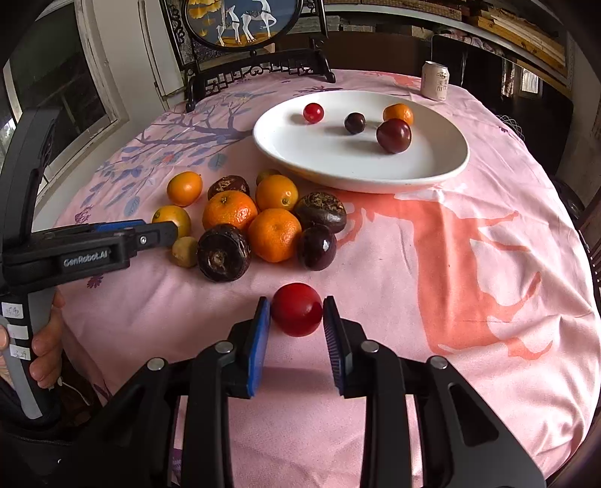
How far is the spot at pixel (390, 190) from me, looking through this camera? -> 0.167 m
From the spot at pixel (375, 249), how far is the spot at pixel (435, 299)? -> 0.057 m
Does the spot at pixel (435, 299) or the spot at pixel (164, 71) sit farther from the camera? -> The spot at pixel (164, 71)
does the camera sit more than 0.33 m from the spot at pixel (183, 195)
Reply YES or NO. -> NO
